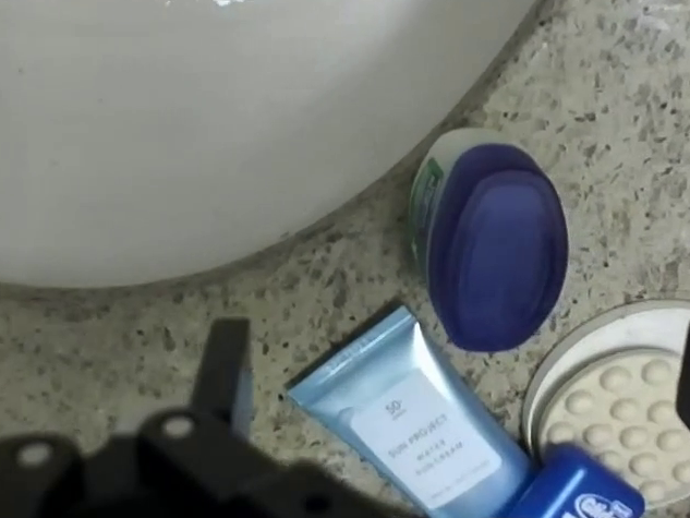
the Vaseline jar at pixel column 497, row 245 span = 0.062 metres
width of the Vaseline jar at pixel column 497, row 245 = 0.040 metres
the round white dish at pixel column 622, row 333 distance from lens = 0.269 metres
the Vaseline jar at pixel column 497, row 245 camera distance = 0.202 metres
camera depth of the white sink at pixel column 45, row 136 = 0.248 metres
